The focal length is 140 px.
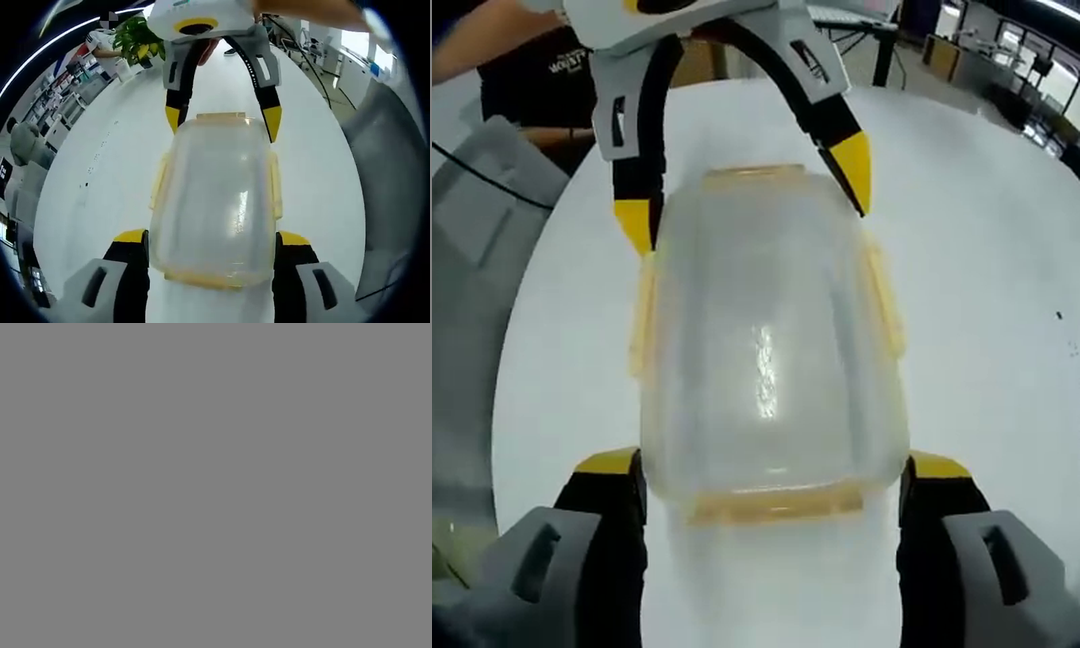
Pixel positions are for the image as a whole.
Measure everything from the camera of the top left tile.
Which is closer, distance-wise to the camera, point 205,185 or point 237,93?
point 205,185

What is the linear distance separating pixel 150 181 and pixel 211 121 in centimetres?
13.8

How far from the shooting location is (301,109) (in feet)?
0.83

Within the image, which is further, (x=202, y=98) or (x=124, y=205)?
(x=202, y=98)

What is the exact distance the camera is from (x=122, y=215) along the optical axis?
0.19 meters

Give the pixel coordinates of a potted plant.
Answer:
[138,40]

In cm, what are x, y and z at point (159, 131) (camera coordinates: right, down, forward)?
(-11.3, -7.4, 27.9)

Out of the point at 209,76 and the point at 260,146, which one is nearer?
the point at 260,146

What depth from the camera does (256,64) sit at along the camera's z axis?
0.10 metres

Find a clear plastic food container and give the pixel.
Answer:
[213, 205]

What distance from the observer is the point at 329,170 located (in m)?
0.17

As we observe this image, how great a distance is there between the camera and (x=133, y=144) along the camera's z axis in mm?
276

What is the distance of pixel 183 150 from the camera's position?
0.601 feet

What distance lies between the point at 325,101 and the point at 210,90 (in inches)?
12.53

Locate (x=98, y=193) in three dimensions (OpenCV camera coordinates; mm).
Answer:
(-239, 56, 226)

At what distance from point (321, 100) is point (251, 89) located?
195 mm

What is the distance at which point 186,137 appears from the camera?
0.614 feet

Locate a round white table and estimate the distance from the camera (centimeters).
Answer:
[100, 175], 25.0 centimeters

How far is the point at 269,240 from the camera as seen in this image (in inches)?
4.48

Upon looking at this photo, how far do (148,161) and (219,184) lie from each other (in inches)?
6.00
